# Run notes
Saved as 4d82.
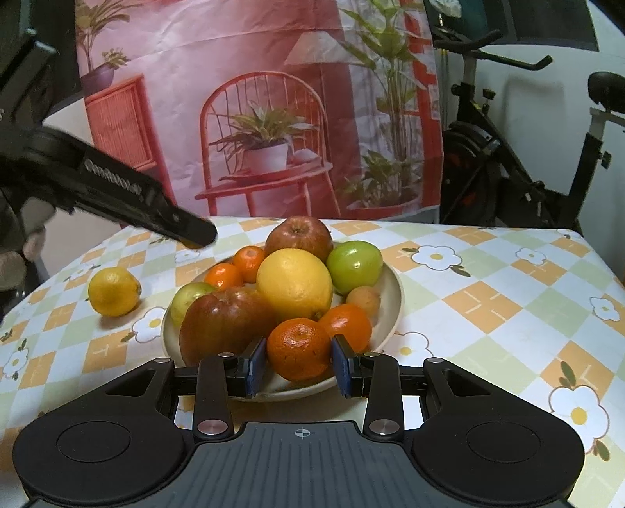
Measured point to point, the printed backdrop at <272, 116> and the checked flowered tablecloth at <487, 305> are 818 mm apart.
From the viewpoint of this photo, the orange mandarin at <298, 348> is 128 mm away.
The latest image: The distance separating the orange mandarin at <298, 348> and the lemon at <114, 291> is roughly 233 mm.
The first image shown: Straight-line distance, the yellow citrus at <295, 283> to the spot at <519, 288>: 209 mm.
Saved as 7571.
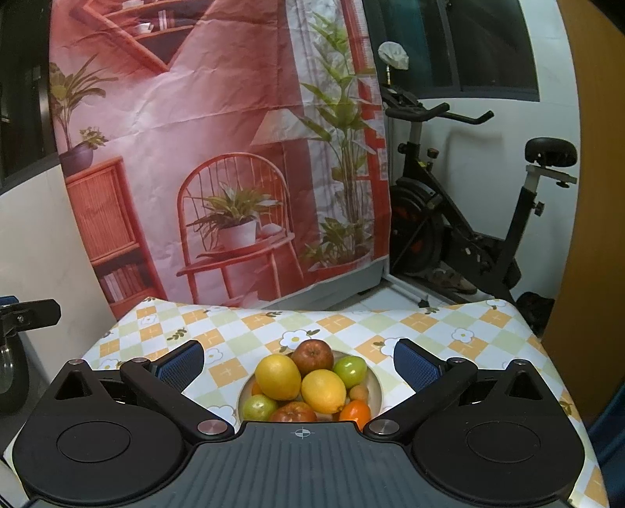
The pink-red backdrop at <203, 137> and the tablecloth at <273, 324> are 643 mm apart.
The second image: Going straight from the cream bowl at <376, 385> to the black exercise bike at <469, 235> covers 832 mm.
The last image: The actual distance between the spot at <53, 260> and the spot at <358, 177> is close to 1354 mm.
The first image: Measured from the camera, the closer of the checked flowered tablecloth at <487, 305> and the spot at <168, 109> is the checked flowered tablecloth at <487, 305>.
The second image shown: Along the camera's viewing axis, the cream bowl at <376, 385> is 362 mm out.
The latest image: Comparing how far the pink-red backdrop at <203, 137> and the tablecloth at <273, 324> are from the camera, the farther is the pink-red backdrop.
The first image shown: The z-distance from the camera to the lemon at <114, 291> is 258 mm.
